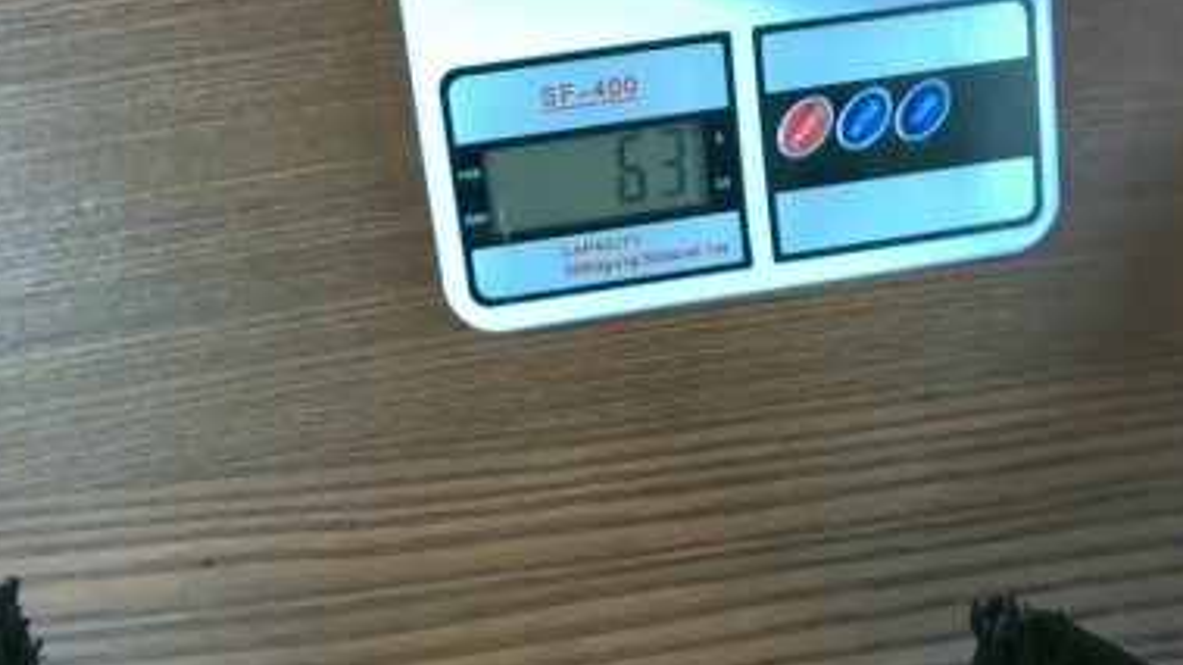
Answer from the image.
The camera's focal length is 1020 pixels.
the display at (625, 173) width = 2.1 centimetres
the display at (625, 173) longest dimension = 5.1 centimetres
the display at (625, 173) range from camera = 23.8 centimetres
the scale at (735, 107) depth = 23.7 centimetres
